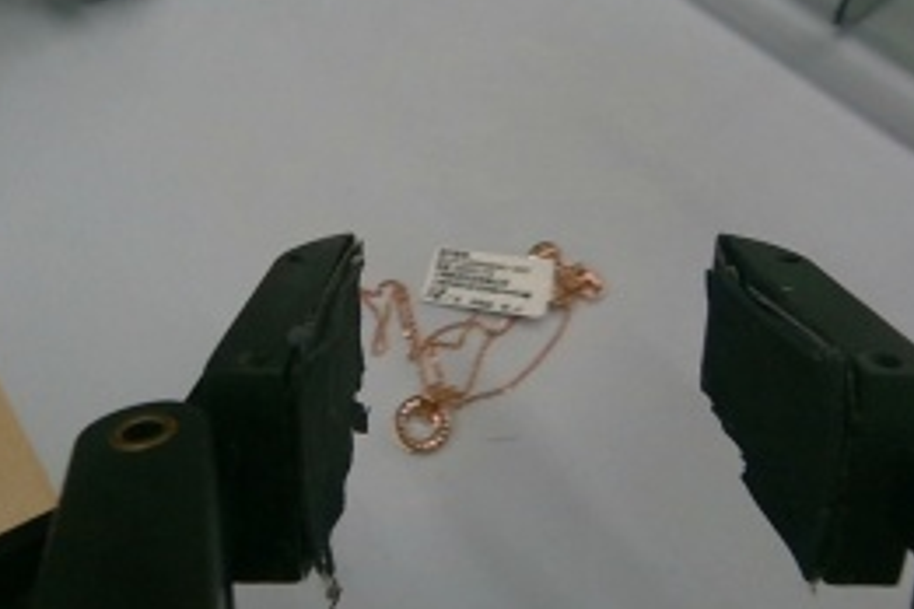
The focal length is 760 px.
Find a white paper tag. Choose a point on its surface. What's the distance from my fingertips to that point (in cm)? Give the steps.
Where the fingertips would meet: at (531, 310), depth: about 11.2 cm
White paper tag: at (485, 281), depth: about 18.2 cm
Forward = object depth - fingertip depth = 18.2 - 11.2 = 7.0 cm
Right of the fingertips: about -0.5 cm
Down from the fingertips: about -0.2 cm
Distance = sqrt(forward^2 + right^2 + down^2) = sqrt(7.0^2 + (-0.5)^2 + (-0.2)^2) = 7.0 cm
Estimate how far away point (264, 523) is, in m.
0.075
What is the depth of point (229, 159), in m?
0.208
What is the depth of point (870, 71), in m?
0.204
